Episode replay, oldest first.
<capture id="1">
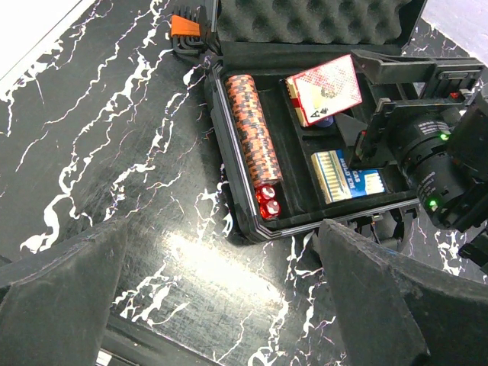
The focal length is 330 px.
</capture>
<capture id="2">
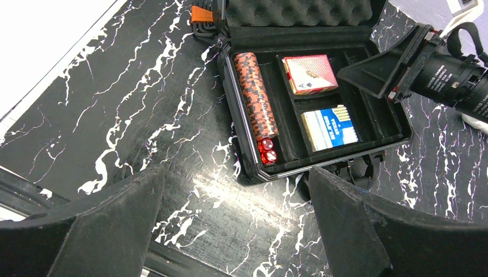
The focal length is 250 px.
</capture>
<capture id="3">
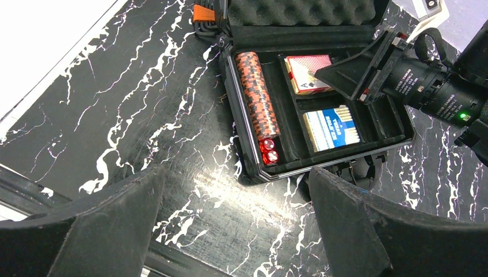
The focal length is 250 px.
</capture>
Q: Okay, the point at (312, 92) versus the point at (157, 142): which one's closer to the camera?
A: The point at (157, 142).
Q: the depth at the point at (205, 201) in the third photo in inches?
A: 13.7 inches.
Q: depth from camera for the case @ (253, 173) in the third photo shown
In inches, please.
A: 13.5 inches.
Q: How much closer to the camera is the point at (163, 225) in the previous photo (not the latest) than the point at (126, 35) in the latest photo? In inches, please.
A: 2.0 inches.
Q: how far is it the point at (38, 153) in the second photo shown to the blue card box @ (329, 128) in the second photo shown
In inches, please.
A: 16.2 inches.
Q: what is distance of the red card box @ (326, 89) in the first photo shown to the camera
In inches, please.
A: 16.7 inches.
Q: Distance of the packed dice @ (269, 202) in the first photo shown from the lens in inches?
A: 15.0 inches.
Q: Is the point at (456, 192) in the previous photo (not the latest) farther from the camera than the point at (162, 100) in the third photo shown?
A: Yes.
